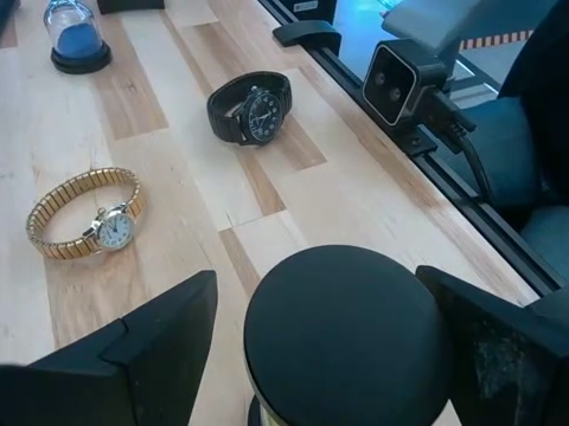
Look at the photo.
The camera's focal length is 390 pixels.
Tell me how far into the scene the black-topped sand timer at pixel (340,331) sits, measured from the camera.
roughly 7.8 cm
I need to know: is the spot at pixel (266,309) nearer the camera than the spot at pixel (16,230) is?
yes
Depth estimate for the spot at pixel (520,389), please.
roughly 6.6 cm
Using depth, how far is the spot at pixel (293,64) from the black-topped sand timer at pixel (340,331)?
roughly 29.7 cm
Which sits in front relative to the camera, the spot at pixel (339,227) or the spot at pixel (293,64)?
the spot at pixel (339,227)
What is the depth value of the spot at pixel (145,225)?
roughly 21.9 cm
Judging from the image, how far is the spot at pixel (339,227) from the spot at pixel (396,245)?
roughly 3.4 cm
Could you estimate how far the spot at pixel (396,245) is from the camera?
roughly 21.9 cm
